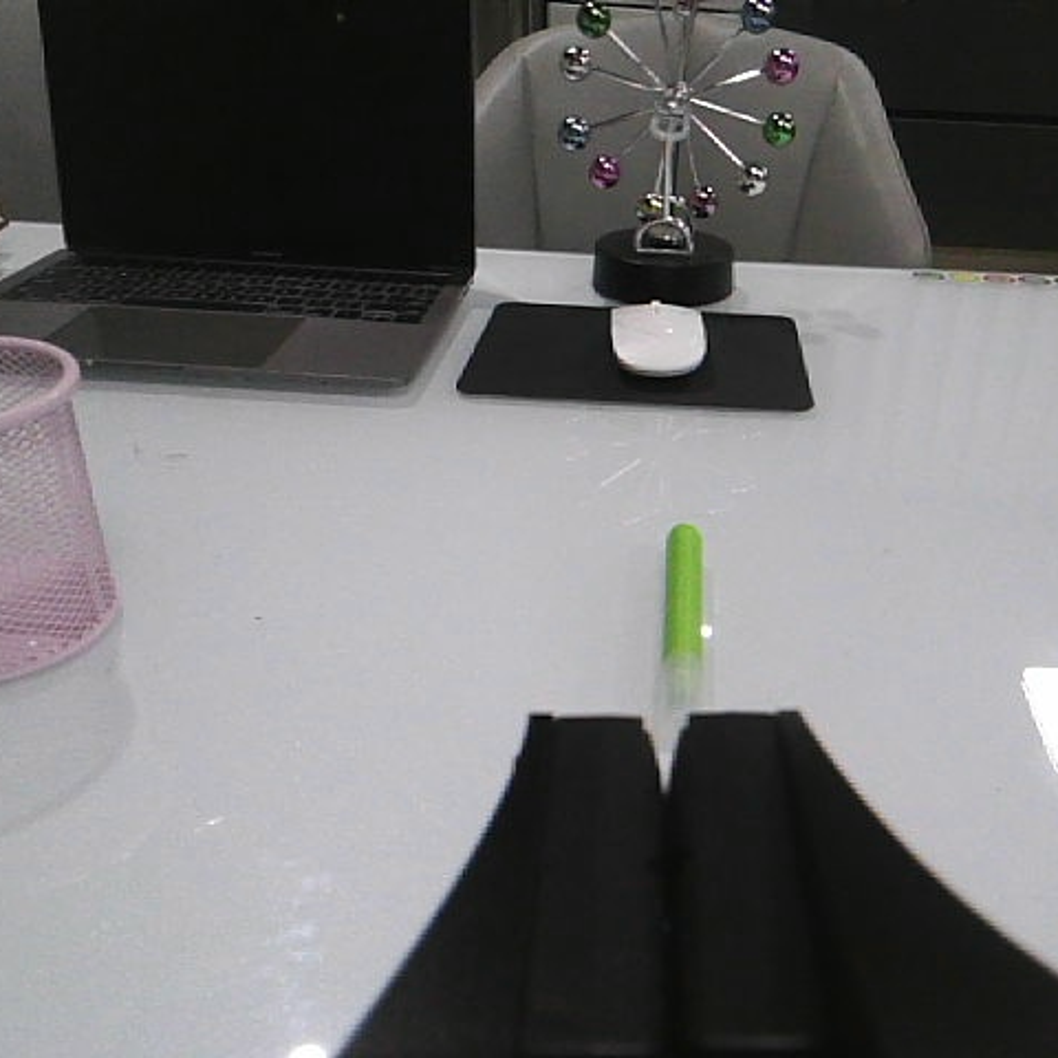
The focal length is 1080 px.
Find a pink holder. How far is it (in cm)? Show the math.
Pixel: (34, 600)
Edge pixels: (34, 342), (34, 668)
Size in pixels = 668 - 342 = 326 px
Physical size ≈ 12.0 cm
Distance from the camera = focal length · physical size / size in pixels = 1080 · 12.0 / 326 = 39.8 cm
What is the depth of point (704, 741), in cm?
11.3
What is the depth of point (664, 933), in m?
0.088
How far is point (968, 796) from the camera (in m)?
0.357
